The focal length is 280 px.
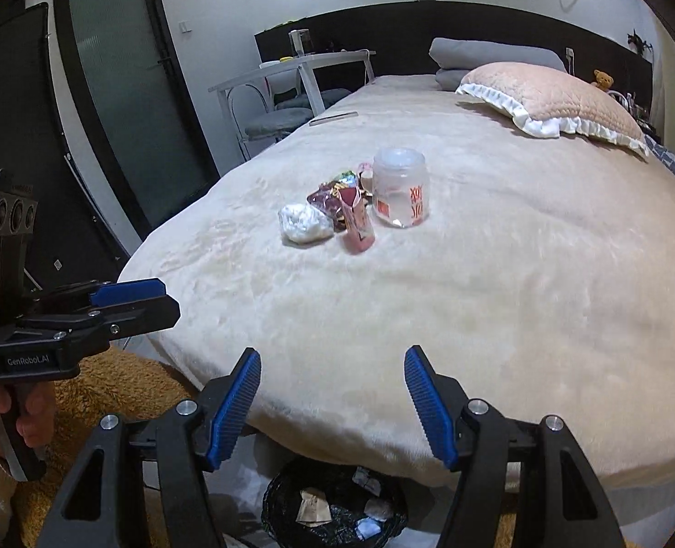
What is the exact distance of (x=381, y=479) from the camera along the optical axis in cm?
46.1

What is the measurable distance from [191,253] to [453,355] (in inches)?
13.67

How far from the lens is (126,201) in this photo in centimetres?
114.3

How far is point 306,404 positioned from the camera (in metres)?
0.209

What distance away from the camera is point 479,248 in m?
0.273

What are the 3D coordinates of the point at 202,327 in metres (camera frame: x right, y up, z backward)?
(-0.140, -0.055, -0.267)

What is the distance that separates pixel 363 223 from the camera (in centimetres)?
28.6

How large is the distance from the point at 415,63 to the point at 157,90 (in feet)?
5.320

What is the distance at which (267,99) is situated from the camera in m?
1.579

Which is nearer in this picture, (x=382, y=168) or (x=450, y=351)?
(x=450, y=351)

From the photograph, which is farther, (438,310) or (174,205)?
(174,205)

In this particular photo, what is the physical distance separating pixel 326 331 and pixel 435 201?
0.225 metres

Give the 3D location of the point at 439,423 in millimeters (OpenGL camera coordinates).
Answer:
(31, -45, -73)

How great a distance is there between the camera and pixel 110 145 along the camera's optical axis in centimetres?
96.3

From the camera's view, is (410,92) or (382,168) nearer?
(382,168)

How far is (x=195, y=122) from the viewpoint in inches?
55.85

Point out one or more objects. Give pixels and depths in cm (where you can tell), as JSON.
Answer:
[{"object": "pink frilled pillow", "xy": [553, 99]}, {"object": "black liner", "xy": [333, 519], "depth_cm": 42.0}, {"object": "pink carton", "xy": [359, 222], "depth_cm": 28.1}, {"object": "folded grey blanket", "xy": [493, 56]}, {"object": "crumpled white wad", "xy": [304, 222], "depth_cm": 30.5}, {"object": "dark red snack wrapper", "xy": [328, 199], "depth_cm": 33.6}]

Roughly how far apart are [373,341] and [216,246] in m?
0.250
